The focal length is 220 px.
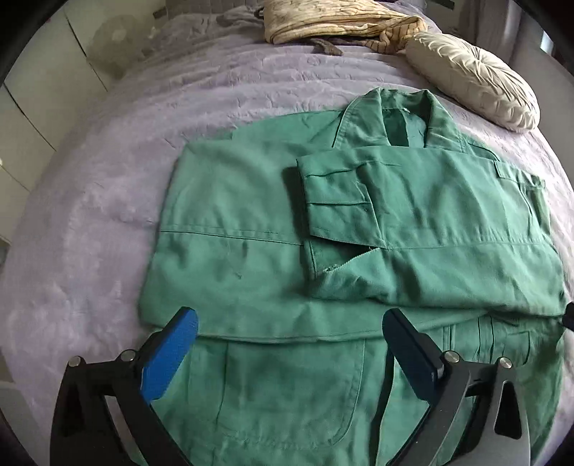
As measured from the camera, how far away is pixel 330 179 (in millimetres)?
194

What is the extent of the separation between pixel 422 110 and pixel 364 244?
226 millimetres

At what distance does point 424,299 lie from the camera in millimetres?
154

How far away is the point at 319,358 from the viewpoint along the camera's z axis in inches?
5.70

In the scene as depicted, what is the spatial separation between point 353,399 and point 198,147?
308 millimetres

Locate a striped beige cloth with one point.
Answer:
(333, 21)

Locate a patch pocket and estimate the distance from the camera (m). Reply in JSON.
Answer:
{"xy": [287, 386], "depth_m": 0.137}

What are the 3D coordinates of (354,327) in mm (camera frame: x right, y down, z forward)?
(50, 62, 153)

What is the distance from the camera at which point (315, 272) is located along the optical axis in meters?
0.175

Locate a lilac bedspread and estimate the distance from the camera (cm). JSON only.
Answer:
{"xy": [107, 214], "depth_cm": 23.8}

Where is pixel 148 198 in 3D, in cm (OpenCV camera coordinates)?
(-17.9, -5.8, 24.2)

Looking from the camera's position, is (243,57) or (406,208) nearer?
(406,208)

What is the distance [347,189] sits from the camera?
189mm

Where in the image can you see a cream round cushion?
(473, 79)

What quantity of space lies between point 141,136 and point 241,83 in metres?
0.208

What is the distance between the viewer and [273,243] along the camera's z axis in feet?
0.624

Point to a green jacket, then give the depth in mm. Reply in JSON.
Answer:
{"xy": [250, 229], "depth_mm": 198}

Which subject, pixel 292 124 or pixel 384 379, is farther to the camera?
pixel 292 124

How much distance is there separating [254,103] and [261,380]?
1.129 ft

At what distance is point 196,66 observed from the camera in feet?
1.344

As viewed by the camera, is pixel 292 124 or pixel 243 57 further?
pixel 243 57

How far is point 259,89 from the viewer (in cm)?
30.8
